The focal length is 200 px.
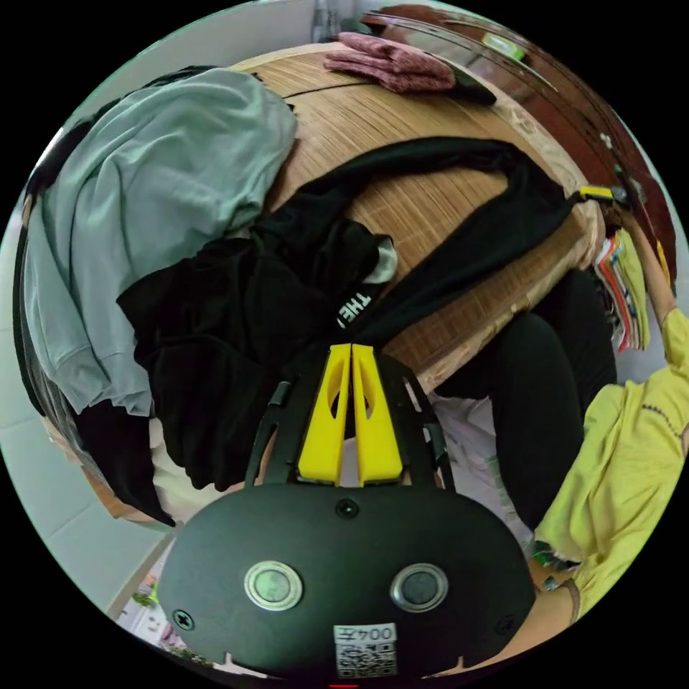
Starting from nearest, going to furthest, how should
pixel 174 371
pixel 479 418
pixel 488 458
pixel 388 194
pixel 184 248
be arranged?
pixel 174 371 < pixel 184 248 < pixel 388 194 < pixel 488 458 < pixel 479 418

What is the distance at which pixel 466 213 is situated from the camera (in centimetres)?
29.7

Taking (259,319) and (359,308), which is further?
(359,308)

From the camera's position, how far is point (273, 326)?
0.662ft

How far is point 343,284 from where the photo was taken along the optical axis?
0.267m

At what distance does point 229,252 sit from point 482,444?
842mm

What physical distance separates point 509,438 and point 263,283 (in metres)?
0.545

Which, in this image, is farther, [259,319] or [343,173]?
[343,173]

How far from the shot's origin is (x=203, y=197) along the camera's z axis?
7.80 inches

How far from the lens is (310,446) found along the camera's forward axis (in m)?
0.067

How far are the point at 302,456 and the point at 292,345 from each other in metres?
0.157

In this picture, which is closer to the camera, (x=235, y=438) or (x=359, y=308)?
(x=235, y=438)

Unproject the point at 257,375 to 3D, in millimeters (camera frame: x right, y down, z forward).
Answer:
(-101, 27, 215)

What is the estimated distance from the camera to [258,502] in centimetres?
4.5

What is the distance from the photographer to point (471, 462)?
76.2 centimetres

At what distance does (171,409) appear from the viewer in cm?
18.4

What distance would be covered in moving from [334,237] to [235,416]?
0.845 feet

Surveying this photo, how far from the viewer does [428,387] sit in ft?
1.014

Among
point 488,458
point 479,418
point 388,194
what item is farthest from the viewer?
point 479,418

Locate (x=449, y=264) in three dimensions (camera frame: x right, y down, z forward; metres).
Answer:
(0.167, -0.140, 0.287)

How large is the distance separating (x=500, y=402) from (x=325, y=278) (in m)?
0.447

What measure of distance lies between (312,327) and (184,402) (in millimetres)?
181

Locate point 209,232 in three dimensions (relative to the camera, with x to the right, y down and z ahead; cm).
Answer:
(-20.3, -17.5, 22.8)
